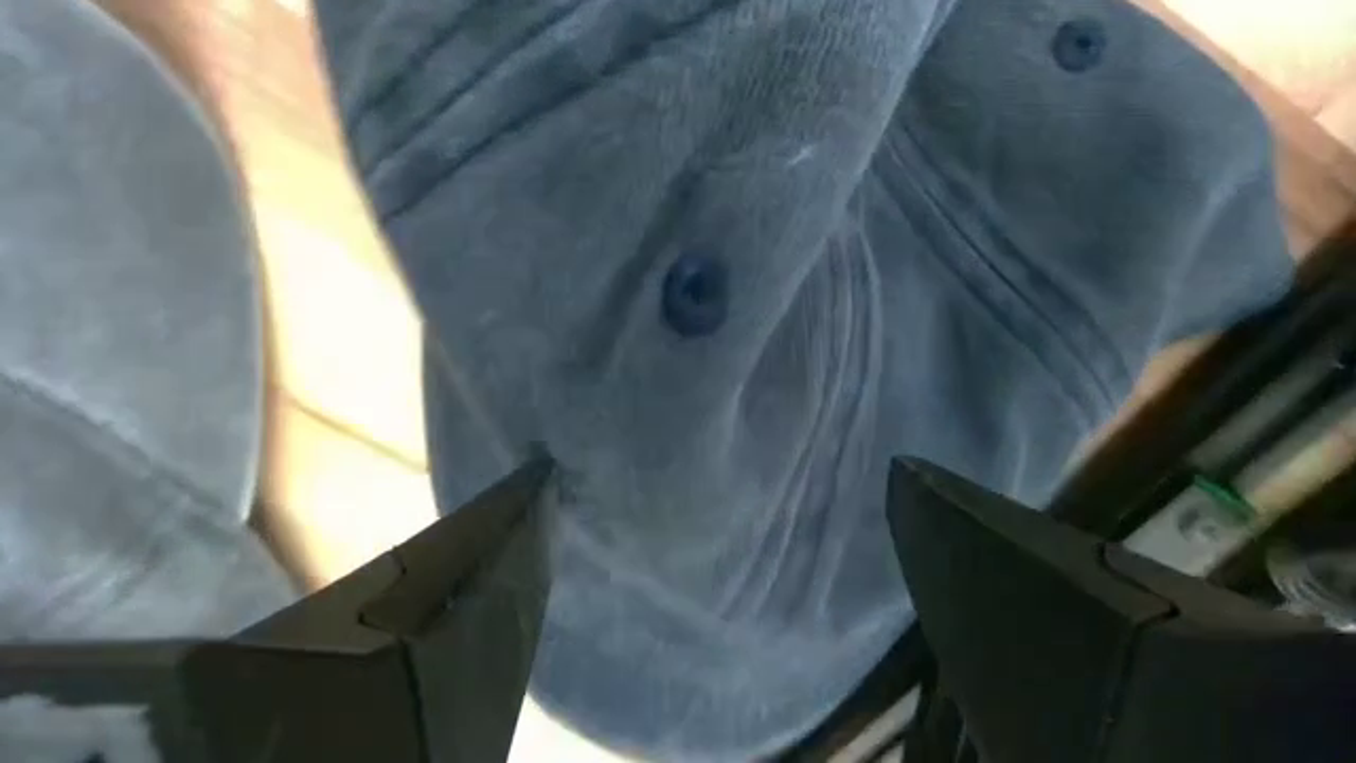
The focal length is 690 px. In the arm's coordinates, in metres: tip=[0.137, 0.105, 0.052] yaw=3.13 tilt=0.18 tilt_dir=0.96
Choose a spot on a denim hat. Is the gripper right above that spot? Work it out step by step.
Denim hat: pixel (812, 236)
Going straight down, the gripper lands at: (743, 378)
Error right in the picture: about 0.012 m
Error up in the picture: about 0.027 m
Picture right, in the arm's axes = (cos(yaw), sin(yaw)) = (cos(3.13), sin(3.13)) = (-1.000, 0.012)
Picture up, in the arm's axes = (-sin(yaw), cos(yaw)) = (-0.012, -1.000)
Move = error right * picture right + error up * picture up = 0.012 * (-1.000, 0.012) + 0.027 * (-0.012, -1.000) = (-0.012, -0.027) m
Target = tip + move = (0.137, 0.105) + (-0.012, -0.027) = (0.125, 0.078) m
Distance to move = sqrt((-0.012)^2 + (-0.027)^2) = 0.030 m
Lined up (within 0.02 m)? 0.030 >= 0.02, so no
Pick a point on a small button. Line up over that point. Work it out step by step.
Small button: pixel (700, 278)
Going straight down, the gripper lands at: (743, 378)
Error right in the picture: about -0.009 m
Error up in the picture: about 0.020 m
Picture right, in the arm's axes = (cos(yaw), sin(yaw)) = (cos(3.13), sin(3.13)) = (-1.000, 0.012)
Picture up, in the arm's axes = (-sin(yaw), cos(yaw)) = (-0.012, -1.000)
Move = error right * picture right + error up * picture up = -0.009 * (-1.000, 0.012) + 0.020 * (-0.012, -1.000) = (0.009, -0.020) m
Target = tip + move = (0.137, 0.105) + (0.009, -0.020) = (0.146, 0.085) m
Distance to move = sqrt(0.009^2 + (-0.020)^2) = 0.022 m
Already lined up (within 0.02 m)? 0.022 >= 0.02, so no
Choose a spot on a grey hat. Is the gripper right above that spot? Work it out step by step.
Grey hat: pixel (134, 558)
Going straight down, the gripper lands at: (743, 378)
Error right in the picture: about -0.145 m
Error up in the picture: about -0.051 m
Picture right, in the arm's axes = (cos(yaw), sin(yaw)) = (cos(3.13), sin(3.13)) = (-1.000, 0.012)
Picture up, in the arm's axes = (-sin(yaw), cos(yaw)) = (-0.012, -1.000)
Move = error right * picture right + error up * picture up = -0.145 * (-1.000, 0.012) + (-0.051) * (-0.012, -1.000) = (0.146, 0.049) m
Target = tip + move = (0.137, 0.105) + (0.146, 0.049) = (0.283, 0.154) m
Distance to move = sqrt(0.146^2 + 0.049^2) = 0.154 m
Lined up (within 0.02 m)? 0.154 >= 0.02, so no
